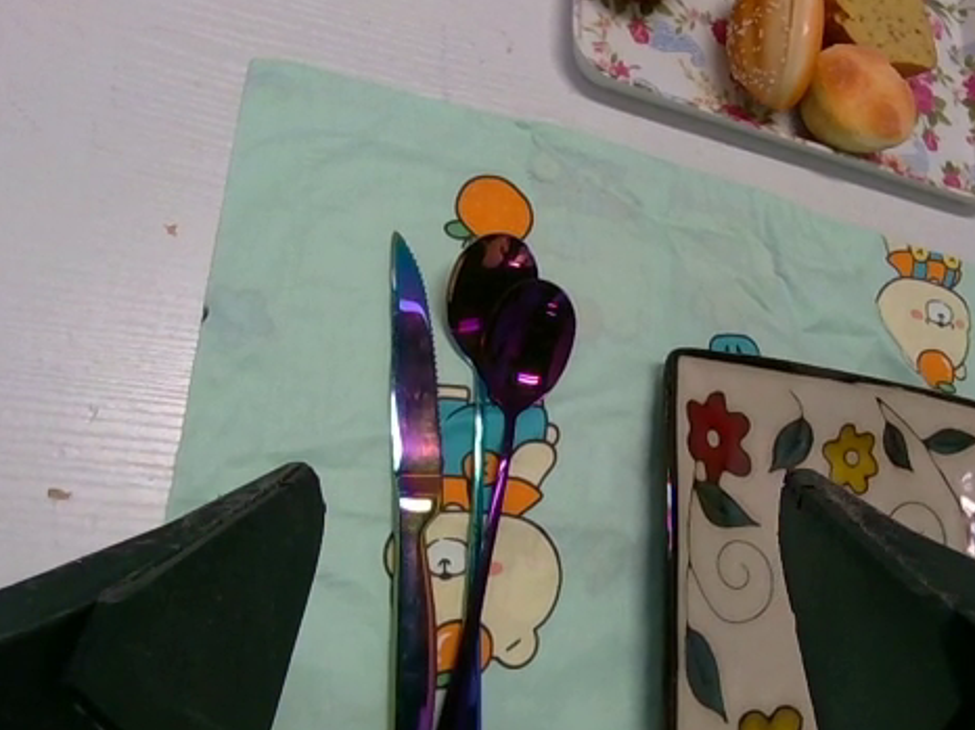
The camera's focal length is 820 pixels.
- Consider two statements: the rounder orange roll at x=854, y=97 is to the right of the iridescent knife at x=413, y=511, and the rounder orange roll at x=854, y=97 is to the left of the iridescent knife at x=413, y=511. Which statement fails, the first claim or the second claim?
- The second claim.
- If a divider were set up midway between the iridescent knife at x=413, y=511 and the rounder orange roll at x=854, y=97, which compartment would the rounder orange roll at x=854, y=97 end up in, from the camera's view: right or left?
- Right.
